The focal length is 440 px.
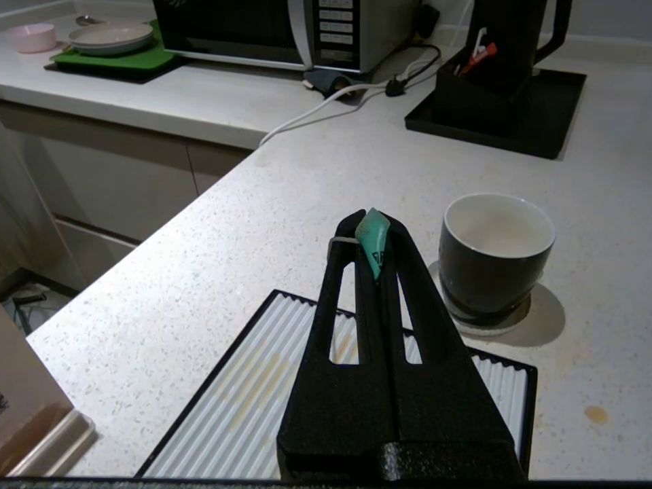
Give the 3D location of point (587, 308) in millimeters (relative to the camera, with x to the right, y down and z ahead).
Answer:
(253, 61, 422)

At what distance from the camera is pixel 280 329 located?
0.703 feet

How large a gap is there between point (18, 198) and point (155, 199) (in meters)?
0.59

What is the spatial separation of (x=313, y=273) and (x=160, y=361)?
170 millimetres

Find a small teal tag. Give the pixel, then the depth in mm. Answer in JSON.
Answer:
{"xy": [373, 242], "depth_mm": 103}

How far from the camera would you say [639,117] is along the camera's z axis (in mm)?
739

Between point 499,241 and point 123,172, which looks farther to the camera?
point 123,172

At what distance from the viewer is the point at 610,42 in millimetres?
952

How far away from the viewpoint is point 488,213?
0.40 metres

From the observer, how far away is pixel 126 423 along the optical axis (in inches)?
13.42

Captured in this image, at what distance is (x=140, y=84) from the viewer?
0.94 metres

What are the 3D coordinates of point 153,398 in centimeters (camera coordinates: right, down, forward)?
(-13.9, 12.4, 35.8)

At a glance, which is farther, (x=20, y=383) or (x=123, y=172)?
(x=123, y=172)

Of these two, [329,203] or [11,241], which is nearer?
[329,203]

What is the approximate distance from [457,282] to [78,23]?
1477 mm

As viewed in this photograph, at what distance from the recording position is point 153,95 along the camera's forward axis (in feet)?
2.93

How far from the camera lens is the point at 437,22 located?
1.08 metres

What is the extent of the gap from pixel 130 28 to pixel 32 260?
89.6cm
